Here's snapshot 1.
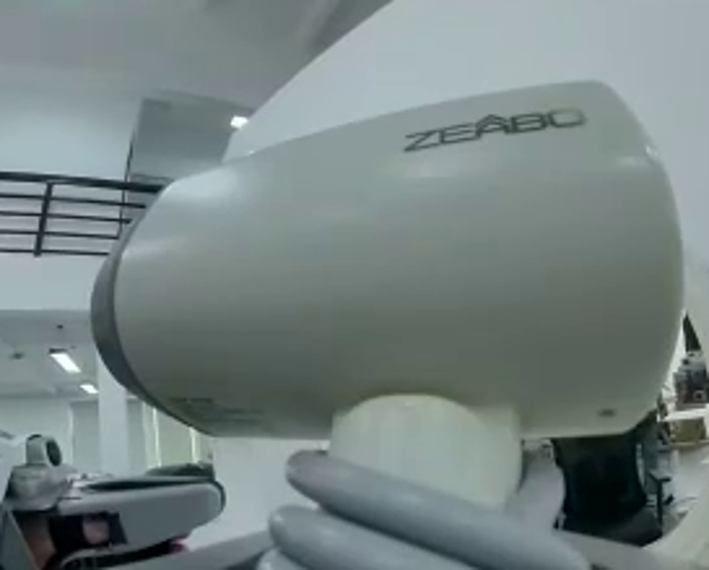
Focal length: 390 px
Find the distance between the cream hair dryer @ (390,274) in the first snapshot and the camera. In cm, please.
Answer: The depth is 7.7 centimetres.
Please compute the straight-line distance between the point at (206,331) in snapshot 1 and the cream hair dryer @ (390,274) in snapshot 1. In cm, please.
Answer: ~4.9 centimetres
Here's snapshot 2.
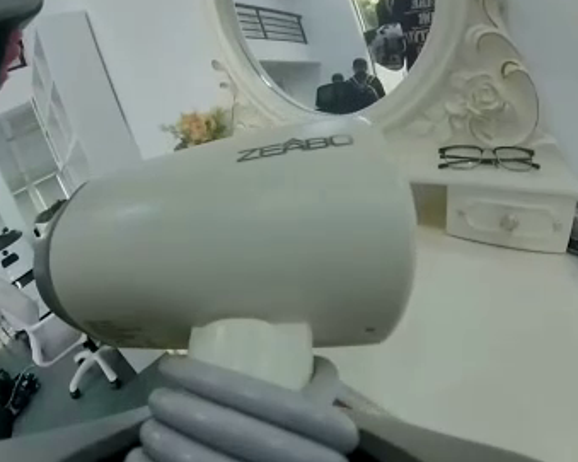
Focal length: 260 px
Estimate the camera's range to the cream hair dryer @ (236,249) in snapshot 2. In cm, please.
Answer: Roughly 7.5 centimetres.
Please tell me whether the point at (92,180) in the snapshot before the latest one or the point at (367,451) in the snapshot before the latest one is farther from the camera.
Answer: The point at (92,180) in the snapshot before the latest one sits farther back.
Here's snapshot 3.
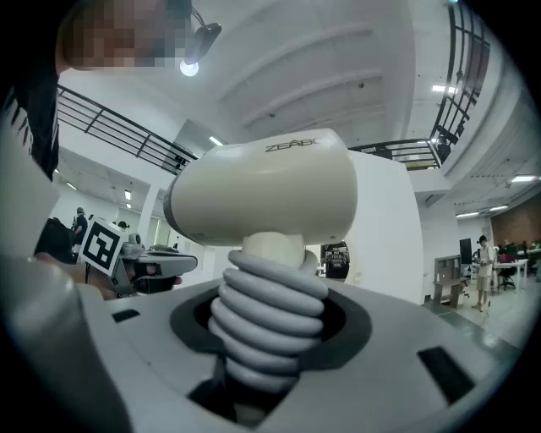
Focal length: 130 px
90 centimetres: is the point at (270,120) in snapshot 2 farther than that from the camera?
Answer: no
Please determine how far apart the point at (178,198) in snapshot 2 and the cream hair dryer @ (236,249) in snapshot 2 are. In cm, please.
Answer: About 2.7 centimetres apart.
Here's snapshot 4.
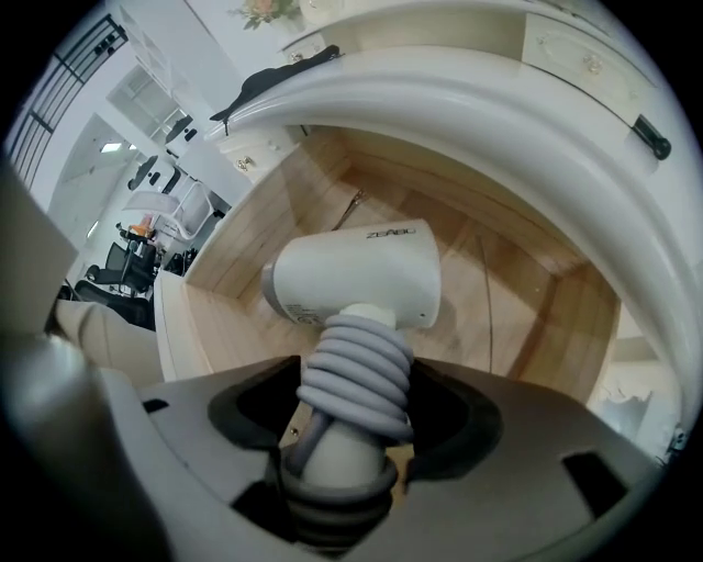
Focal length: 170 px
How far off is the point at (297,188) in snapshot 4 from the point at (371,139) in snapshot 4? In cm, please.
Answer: Roughly 10.3 centimetres.
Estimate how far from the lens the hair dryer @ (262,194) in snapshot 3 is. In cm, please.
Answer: That's 7.6 centimetres.
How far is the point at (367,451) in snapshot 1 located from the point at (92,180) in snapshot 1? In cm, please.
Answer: The distance is about 468.7 centimetres.
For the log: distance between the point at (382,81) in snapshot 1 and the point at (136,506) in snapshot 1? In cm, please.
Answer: Around 125.6 centimetres, point to point.
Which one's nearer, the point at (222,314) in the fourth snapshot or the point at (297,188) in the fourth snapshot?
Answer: Looks like the point at (222,314) in the fourth snapshot.
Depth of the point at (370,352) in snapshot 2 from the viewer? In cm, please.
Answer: Maybe 21.4 centimetres.
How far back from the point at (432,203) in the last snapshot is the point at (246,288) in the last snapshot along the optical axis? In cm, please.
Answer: 3.8 centimetres, approximately.
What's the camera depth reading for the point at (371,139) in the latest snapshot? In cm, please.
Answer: It's roughly 15.3 centimetres from the lens.
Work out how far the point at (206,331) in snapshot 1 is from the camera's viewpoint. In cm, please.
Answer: About 9.4 centimetres from the camera.
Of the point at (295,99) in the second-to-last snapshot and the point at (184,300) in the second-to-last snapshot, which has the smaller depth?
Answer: The point at (184,300) in the second-to-last snapshot is the nearer one.
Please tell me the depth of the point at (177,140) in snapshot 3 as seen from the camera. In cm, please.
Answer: It's about 345.3 centimetres away.
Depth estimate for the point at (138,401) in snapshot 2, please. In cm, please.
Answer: 91.5 centimetres.
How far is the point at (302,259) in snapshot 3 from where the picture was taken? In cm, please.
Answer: 8.2 centimetres.
